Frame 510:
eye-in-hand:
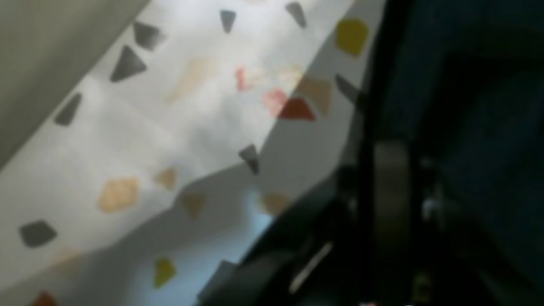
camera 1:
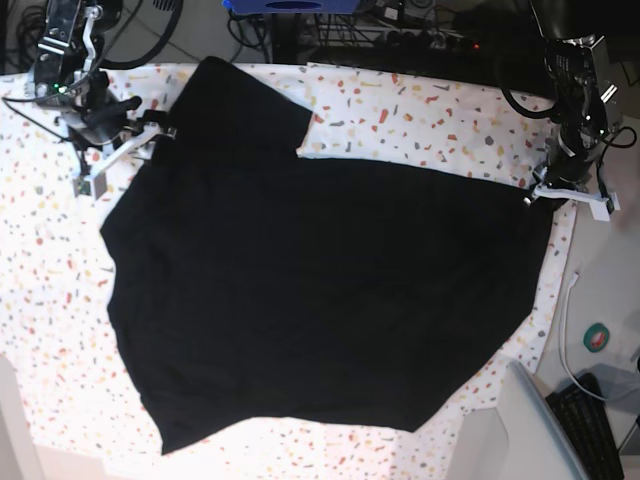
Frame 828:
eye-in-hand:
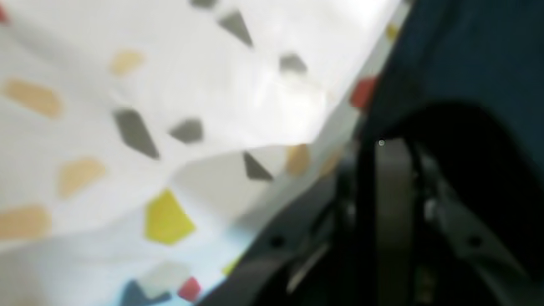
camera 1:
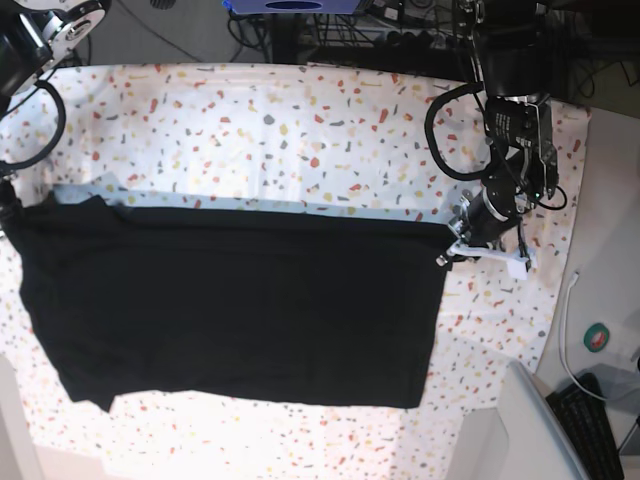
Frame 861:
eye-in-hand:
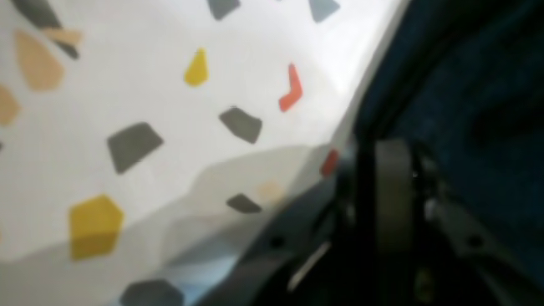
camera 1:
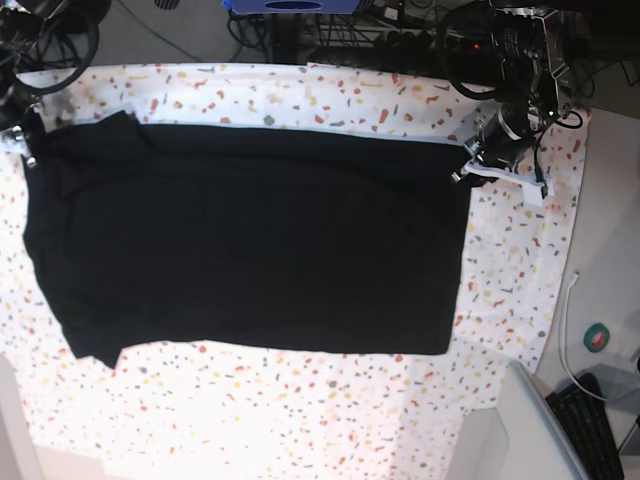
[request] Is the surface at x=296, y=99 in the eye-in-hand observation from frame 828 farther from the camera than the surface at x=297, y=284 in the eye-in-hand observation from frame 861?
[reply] Yes.
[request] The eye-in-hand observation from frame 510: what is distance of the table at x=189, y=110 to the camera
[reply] 5.5 in.
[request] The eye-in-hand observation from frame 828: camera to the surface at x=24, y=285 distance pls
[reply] 4.3 in.
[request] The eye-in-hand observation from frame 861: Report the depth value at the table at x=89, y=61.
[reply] 4.3 in.
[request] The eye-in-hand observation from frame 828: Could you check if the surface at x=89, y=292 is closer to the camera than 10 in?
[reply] Yes.
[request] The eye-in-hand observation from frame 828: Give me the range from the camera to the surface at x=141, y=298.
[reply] 4.6 in.
